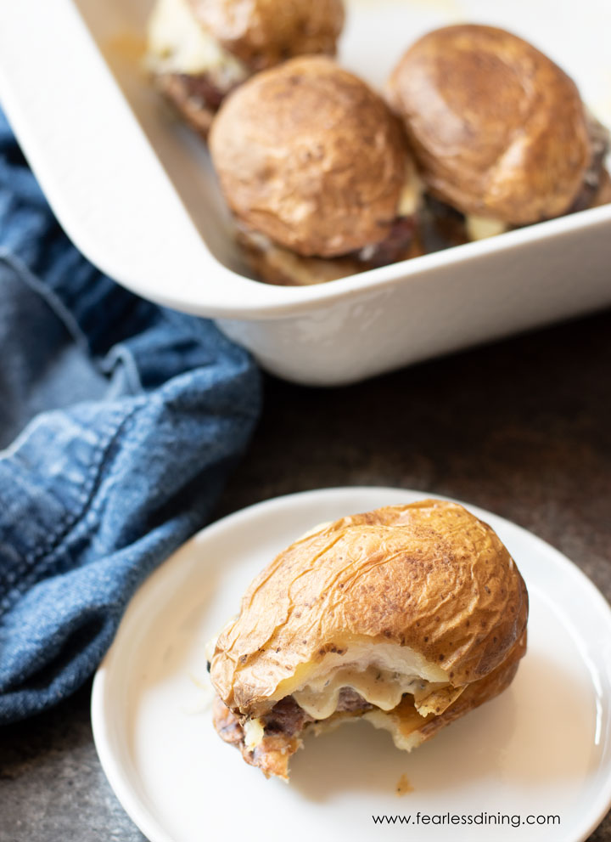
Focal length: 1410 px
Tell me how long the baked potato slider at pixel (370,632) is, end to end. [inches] Approximately 3.5 inches.
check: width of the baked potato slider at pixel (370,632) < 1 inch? Nope.
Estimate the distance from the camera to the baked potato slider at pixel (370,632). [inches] Approximately 14.7 inches.
